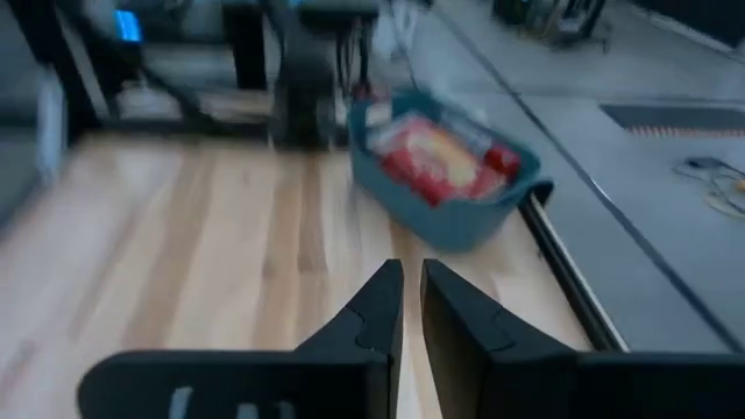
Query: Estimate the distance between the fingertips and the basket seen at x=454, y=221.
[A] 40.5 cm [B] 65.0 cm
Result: [A]
